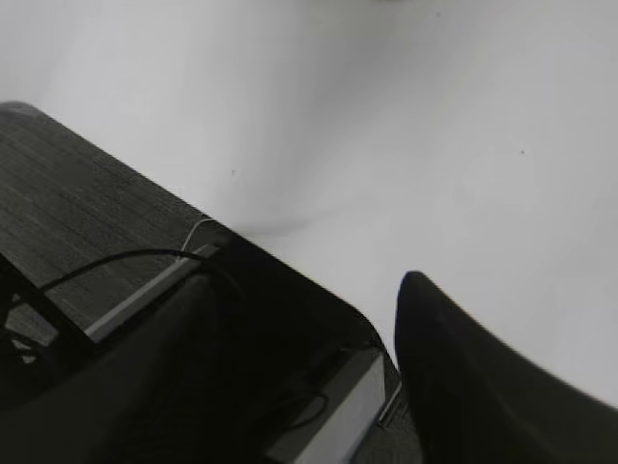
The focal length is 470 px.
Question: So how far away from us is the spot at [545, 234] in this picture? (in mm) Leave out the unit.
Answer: 231

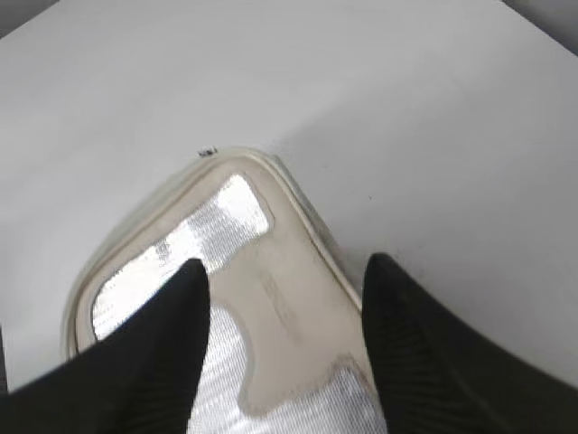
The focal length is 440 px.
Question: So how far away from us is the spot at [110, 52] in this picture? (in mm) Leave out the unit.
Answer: 462

